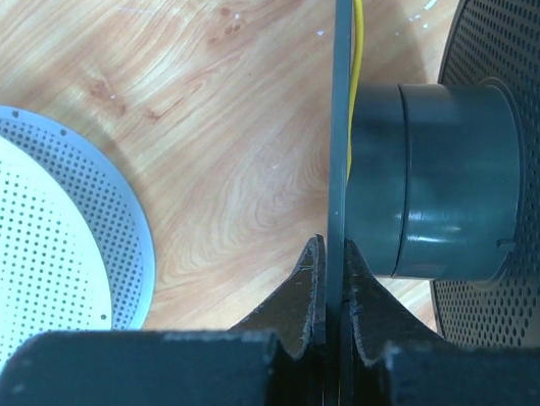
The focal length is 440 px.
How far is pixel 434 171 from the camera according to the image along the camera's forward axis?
0.14m

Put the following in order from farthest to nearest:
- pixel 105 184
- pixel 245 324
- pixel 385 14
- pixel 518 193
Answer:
pixel 105 184
pixel 385 14
pixel 518 193
pixel 245 324

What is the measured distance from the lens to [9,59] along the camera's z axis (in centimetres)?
29.3

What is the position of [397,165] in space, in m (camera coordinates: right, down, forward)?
(0.042, -0.013, 0.142)

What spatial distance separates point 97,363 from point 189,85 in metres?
0.26

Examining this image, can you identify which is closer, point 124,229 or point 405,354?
point 405,354

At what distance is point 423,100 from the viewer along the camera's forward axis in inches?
5.96

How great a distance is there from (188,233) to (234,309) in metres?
0.06

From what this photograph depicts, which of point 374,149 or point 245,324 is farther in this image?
point 374,149

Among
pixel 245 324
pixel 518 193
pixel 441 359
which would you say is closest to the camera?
pixel 441 359

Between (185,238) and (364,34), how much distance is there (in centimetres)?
17.5

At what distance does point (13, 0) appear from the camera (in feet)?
0.94

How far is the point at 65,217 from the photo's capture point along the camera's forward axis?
9.40 inches

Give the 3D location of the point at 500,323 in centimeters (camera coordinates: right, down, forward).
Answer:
(8.1, 4.2, 14.5)

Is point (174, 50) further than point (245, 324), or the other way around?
point (174, 50)

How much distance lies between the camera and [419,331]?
7.5cm

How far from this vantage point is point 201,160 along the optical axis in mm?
292

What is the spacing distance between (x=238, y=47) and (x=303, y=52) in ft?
0.13

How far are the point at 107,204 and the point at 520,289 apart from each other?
25.1 cm

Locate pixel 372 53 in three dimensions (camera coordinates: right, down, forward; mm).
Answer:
(63, -92, 265)

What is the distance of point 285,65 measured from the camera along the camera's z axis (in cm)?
27.3

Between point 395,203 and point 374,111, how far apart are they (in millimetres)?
33

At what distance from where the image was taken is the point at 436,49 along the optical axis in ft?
0.85
